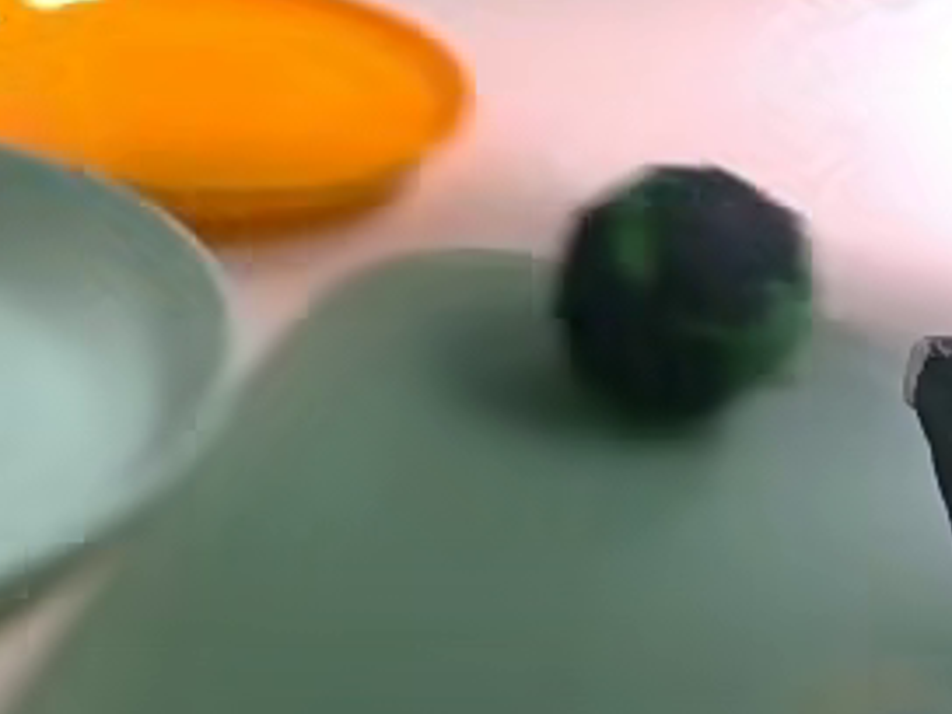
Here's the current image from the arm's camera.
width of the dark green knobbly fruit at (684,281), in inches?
2.3

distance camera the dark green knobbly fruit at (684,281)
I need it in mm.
315

